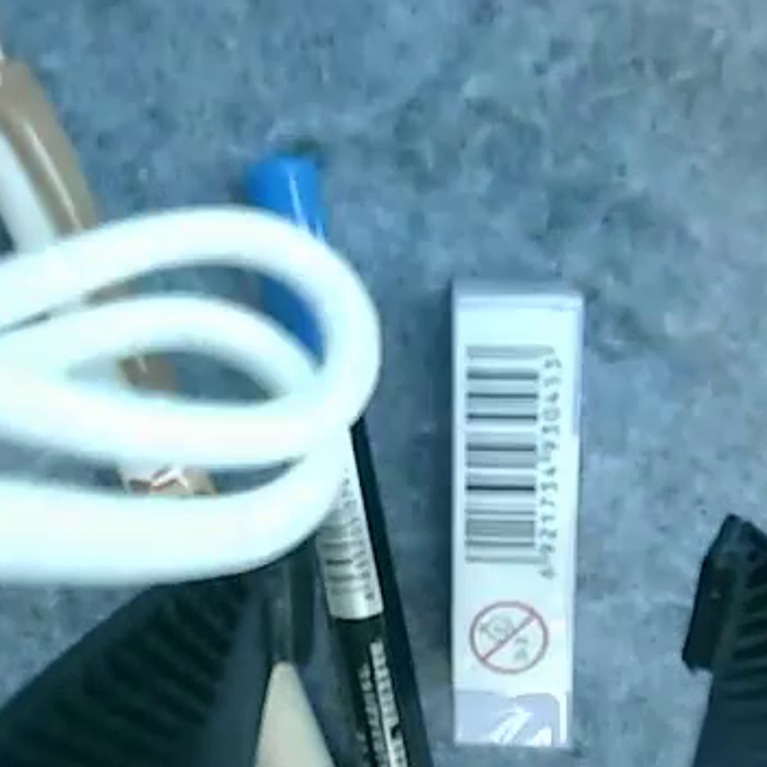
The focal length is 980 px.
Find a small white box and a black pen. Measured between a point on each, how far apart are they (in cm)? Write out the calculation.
Small white box: pixel (517, 478), depth: about 12.4 cm
Black pen: pixel (378, 696), depth: about 13.7 cm
Offset across the image: about 3.7 cm
Depth offset = 13.7 - 12.4 = 1.3 cm
Straight-line distance = sqrt(offset across the image^2 + depth offset^2) = sqrt(3.7^2 + 1.3^2) = 3.9 cm
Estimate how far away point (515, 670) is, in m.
0.13
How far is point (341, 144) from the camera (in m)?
0.13
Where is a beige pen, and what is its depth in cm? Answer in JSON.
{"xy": [22, 149], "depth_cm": 12.4}
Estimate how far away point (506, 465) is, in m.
0.12
